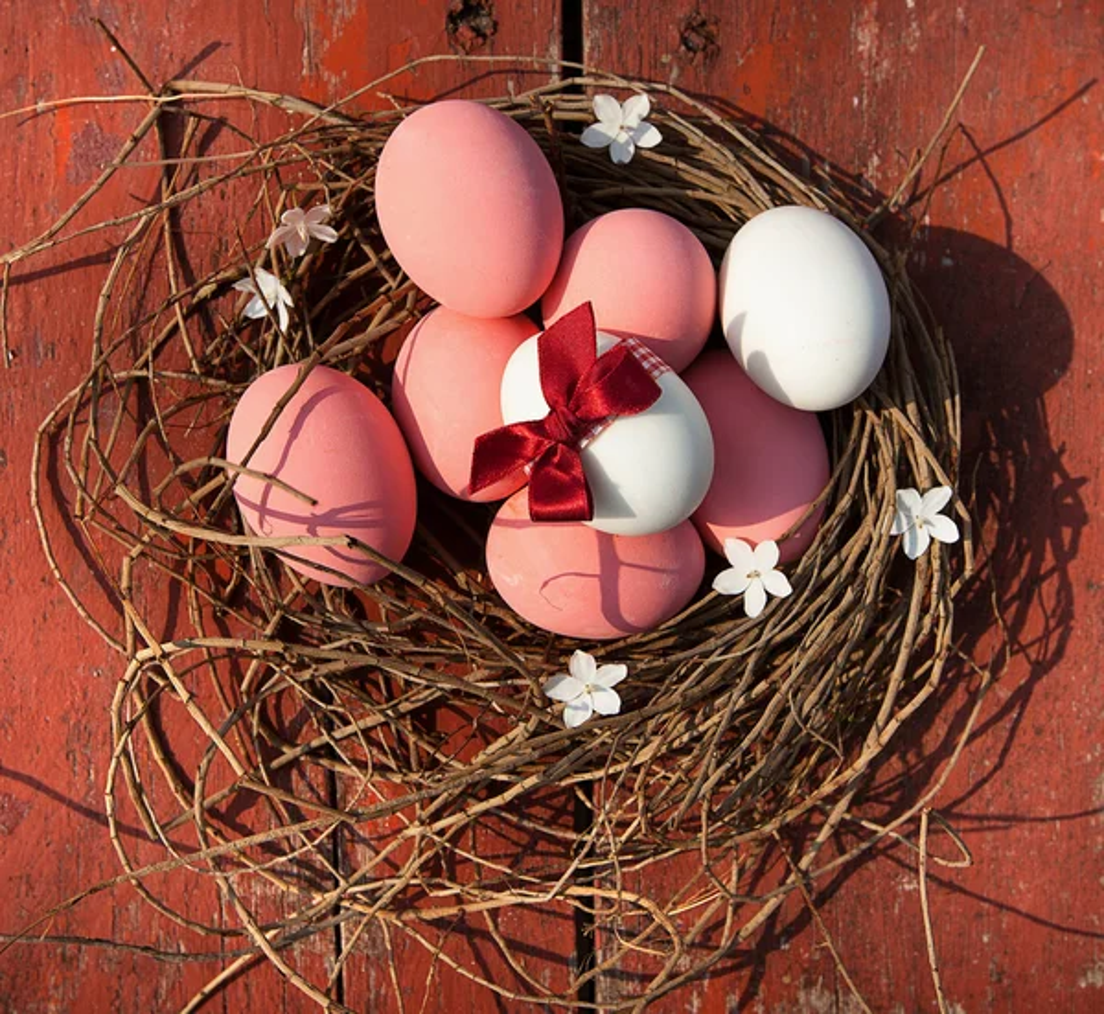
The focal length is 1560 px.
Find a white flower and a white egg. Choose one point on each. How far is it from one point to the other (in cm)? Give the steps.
White flower: pixel (586, 689), depth ≈ 39.7 cm
White egg: pixel (630, 449), depth ≈ 37.4 cm
Gap in the image plane ≈ 6.1 cm
Depth gap = 39.7 − 37.4 = 2.3 cm
Straight-line distance = √(gap in the image plane² + depth gap²) = √(6.1² + 2.3²) = 6.5 cm
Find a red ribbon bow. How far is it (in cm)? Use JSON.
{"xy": [567, 418], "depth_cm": 37.4}
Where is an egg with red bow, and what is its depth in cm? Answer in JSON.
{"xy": [602, 431], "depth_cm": 37.5}
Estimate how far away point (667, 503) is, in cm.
37.8
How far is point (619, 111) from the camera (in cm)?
41.5
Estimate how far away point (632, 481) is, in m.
0.375
